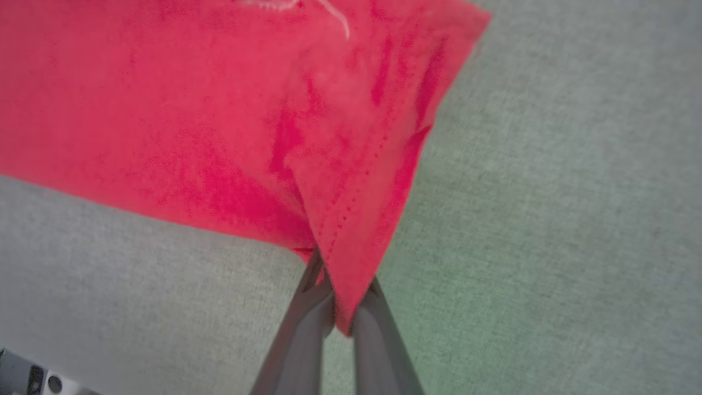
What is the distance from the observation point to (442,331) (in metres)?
0.129

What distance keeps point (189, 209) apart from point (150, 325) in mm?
60

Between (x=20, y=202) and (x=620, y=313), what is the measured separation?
0.270 m

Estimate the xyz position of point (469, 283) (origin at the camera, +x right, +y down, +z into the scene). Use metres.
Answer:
(0.048, 0.035, 0.126)

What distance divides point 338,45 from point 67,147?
12.3 cm

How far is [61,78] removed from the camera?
11.8 cm

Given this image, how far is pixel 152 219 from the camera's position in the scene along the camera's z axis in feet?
0.421

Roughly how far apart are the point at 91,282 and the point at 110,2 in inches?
4.87

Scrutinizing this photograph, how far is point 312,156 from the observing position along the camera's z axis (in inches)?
4.48

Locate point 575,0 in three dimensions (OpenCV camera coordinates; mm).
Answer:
(87, -77, 118)

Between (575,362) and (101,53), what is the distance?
232mm

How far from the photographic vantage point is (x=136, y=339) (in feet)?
0.447

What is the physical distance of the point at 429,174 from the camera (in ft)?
0.396

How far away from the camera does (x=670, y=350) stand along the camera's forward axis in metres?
0.124

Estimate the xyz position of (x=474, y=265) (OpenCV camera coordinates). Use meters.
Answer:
(0.049, 0.027, 0.124)

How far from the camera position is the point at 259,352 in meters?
0.133

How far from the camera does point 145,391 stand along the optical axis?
0.140 metres

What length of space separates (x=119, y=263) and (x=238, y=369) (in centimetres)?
7.3
